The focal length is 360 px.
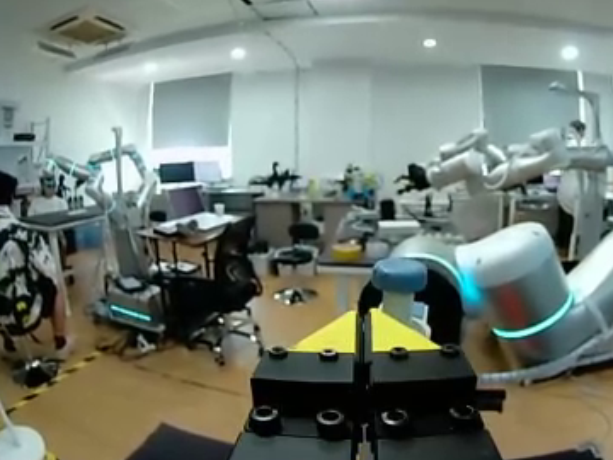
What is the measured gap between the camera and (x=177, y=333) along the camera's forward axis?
2.343 metres

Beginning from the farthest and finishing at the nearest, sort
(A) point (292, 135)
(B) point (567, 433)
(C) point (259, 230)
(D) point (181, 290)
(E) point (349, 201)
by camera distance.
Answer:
1. (A) point (292, 135)
2. (C) point (259, 230)
3. (E) point (349, 201)
4. (D) point (181, 290)
5. (B) point (567, 433)

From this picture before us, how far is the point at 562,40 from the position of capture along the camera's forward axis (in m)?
2.761

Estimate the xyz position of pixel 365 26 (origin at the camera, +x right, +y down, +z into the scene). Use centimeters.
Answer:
(54.3, -202.4, 316.6)

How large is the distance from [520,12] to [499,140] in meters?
2.043

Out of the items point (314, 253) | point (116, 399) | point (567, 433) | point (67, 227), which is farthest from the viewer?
point (314, 253)

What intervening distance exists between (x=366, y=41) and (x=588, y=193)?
2938 millimetres

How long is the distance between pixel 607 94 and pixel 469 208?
9.895 feet

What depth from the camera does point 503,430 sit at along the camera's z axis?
49.41 inches

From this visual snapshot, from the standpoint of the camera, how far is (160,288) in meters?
2.326

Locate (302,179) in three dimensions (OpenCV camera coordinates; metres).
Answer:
(-0.056, -0.627, 4.525)

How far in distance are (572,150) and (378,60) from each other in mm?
3574

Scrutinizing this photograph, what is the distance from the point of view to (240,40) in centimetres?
354.4

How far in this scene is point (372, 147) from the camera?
15.344ft

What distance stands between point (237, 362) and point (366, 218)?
1208 mm

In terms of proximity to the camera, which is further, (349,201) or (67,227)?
(349,201)

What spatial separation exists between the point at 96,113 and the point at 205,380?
458.4cm

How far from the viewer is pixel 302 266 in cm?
353.0

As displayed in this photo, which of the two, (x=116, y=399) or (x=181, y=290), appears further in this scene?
(x=181, y=290)

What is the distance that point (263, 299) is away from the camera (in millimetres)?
3072

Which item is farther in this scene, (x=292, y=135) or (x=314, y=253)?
(x=292, y=135)

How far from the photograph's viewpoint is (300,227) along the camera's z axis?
10.304 feet

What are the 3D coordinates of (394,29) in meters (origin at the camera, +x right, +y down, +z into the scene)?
(0.856, -2.034, 3.202)
